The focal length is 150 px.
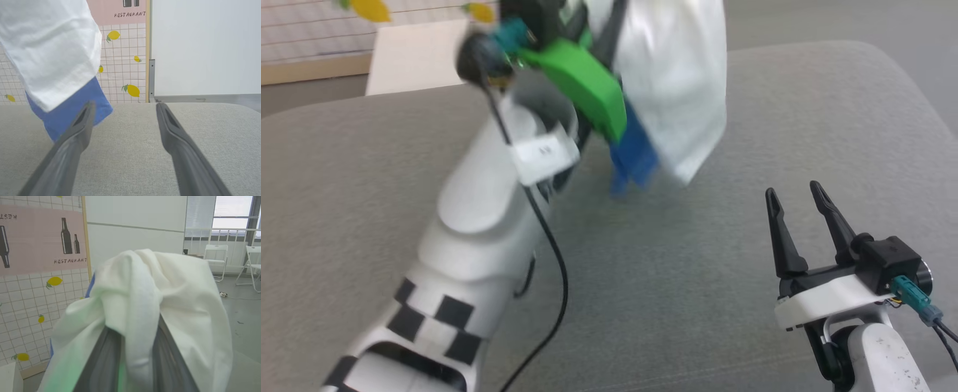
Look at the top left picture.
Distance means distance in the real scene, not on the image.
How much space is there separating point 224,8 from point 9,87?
5.112 ft

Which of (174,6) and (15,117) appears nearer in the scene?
(15,117)

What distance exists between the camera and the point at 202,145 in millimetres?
333

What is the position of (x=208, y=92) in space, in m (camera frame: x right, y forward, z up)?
(0.592, 1.210, 0.043)

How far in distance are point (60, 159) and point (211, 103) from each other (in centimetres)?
54.4

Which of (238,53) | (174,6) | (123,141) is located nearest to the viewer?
(123,141)

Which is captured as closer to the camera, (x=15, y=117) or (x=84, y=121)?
(x=84, y=121)

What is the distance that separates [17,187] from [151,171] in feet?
0.767

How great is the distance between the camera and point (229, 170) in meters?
0.281

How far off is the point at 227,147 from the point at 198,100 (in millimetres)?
978

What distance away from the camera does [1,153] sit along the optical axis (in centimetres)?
31.6

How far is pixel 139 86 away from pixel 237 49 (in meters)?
0.715

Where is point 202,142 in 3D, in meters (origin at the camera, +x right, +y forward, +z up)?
(0.154, 0.343, -0.095)

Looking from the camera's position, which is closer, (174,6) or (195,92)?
(174,6)

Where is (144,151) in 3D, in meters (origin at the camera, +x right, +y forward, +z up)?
(0.029, 0.319, -0.107)

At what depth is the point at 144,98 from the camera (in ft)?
3.453

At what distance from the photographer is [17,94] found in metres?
1.081

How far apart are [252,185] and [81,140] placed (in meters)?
0.305

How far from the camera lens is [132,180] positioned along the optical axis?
10.42 inches

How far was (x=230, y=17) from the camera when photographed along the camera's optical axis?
3.232ft

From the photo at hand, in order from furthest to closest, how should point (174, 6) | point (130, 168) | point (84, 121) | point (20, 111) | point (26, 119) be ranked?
point (174, 6) → point (20, 111) → point (26, 119) → point (130, 168) → point (84, 121)

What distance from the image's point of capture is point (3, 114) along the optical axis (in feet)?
1.561

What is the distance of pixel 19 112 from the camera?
0.482 m
